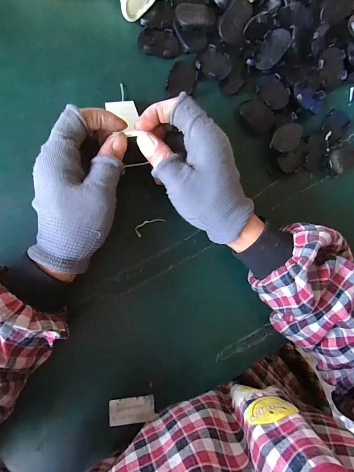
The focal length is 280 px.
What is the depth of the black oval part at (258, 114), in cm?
31.2
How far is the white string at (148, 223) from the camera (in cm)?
28.7
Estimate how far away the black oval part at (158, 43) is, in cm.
29.9
